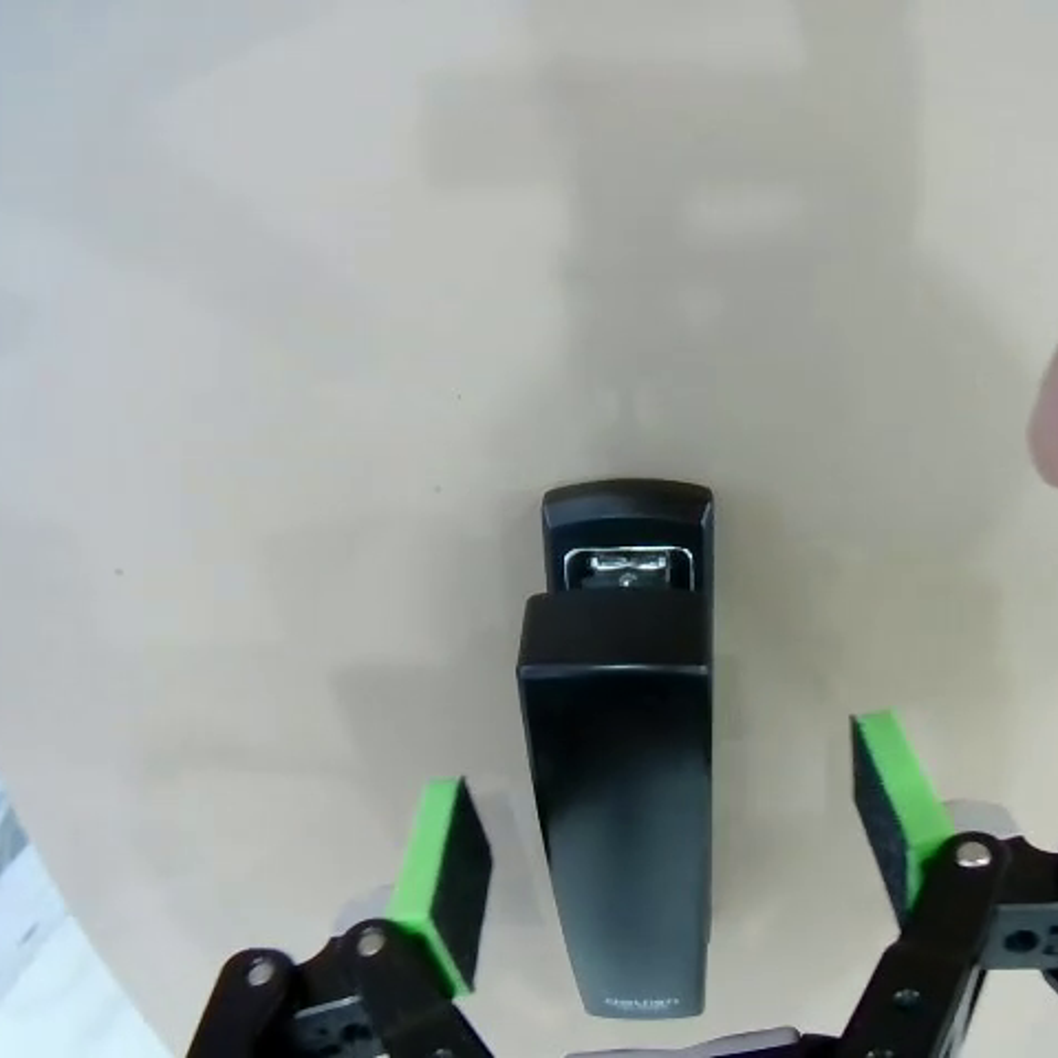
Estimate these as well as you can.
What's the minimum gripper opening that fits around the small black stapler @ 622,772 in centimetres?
2.9 cm.
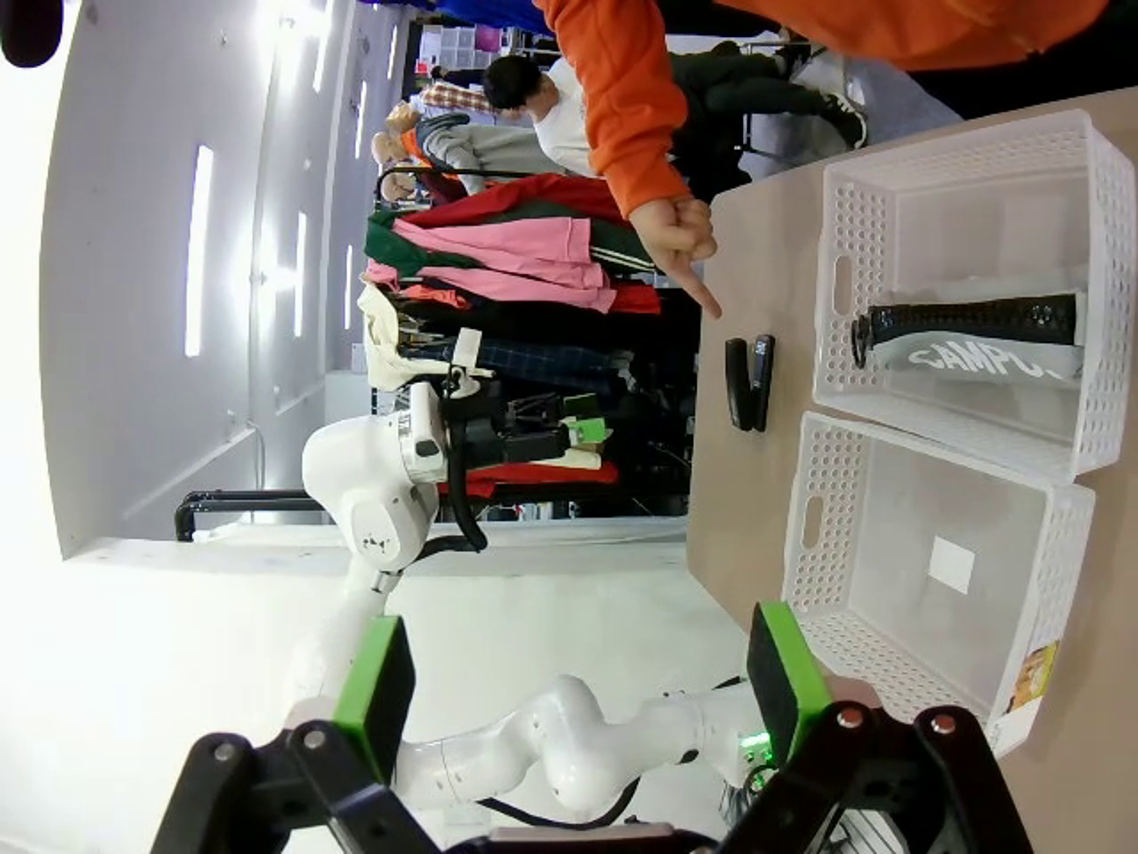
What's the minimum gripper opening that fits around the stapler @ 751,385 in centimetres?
5.5 cm.
